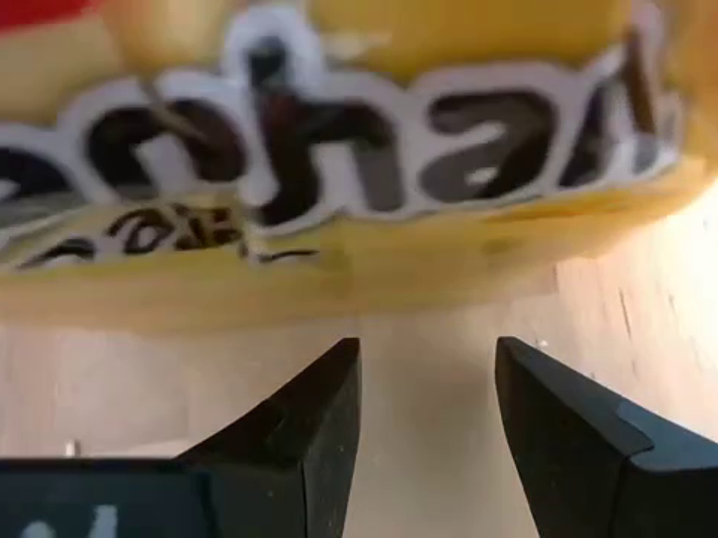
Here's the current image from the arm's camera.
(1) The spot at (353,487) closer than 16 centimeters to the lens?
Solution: yes
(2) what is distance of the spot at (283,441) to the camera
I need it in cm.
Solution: Maybe 6.2 centimeters.
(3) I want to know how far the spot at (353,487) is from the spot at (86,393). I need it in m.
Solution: It's about 0.068 meters.
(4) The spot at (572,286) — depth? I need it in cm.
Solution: Approximately 11.7 centimeters.
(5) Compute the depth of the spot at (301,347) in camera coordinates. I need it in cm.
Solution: Roughly 11.8 centimeters from the viewpoint.
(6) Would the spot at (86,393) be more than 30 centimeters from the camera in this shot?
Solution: no
